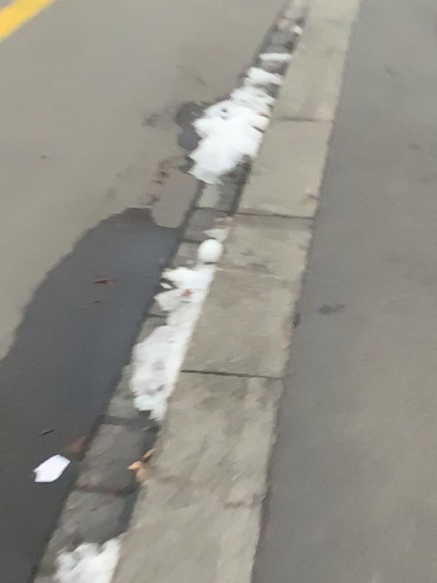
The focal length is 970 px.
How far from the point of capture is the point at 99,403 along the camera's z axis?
88.5 inches

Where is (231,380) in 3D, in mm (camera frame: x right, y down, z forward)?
(30, 198, 2158)

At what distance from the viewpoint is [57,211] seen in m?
3.08

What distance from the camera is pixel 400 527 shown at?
5.80 feet

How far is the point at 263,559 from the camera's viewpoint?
1.71 meters

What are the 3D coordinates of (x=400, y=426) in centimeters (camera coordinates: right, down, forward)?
(38, 28, 202)

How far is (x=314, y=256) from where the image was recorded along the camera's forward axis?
264 centimetres

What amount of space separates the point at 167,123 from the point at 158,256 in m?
1.02

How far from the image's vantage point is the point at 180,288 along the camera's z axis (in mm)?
2678

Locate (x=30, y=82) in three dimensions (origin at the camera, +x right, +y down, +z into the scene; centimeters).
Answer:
(-77, -86, 403)

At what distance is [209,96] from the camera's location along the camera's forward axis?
3.94 m

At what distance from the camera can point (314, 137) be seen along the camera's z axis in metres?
3.37

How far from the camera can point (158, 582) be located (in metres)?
1.68
